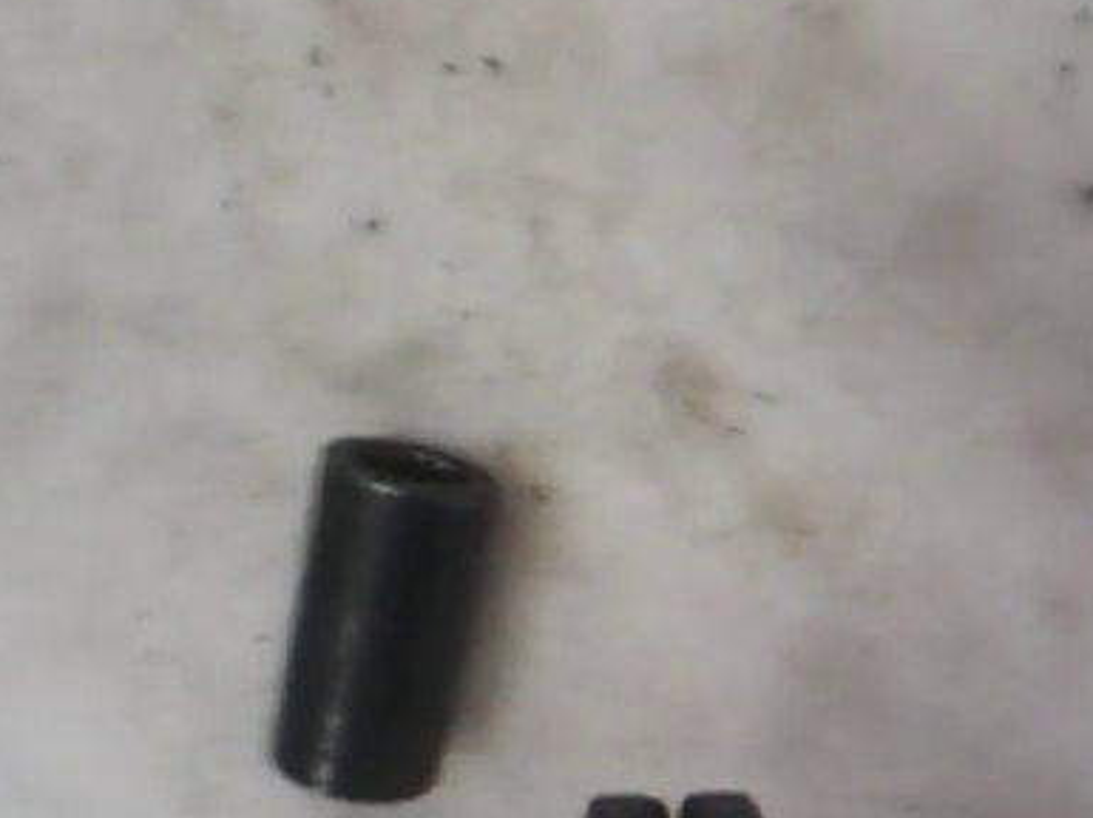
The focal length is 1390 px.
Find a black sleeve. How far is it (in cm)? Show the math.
Location: (390, 617)
Endpoints: (358, 803), (418, 444)
Size in pixels = √((418 - 358)² + (803 - 444)²) = 364 px
Real size ≈ 3.7 cm
Depth = focal length × real size / size in pixels = 1390 × 3.7 / 364 = 14.1 cm
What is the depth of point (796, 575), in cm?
14.7
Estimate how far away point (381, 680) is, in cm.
13.9
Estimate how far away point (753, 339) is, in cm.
14.1
